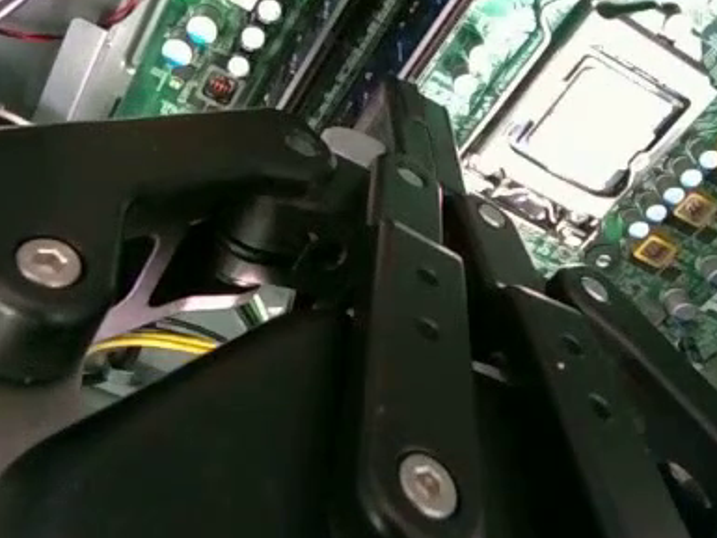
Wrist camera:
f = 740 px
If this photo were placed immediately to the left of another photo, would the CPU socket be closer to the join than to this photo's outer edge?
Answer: yes
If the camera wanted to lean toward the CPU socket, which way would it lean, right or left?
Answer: right
